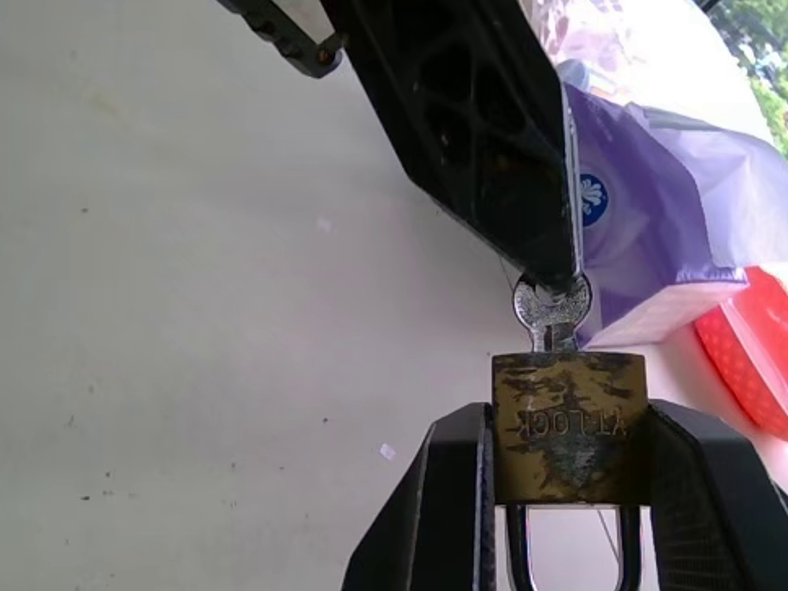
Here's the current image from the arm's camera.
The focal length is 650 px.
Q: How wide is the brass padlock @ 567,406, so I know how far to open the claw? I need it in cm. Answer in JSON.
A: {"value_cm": 2.1}
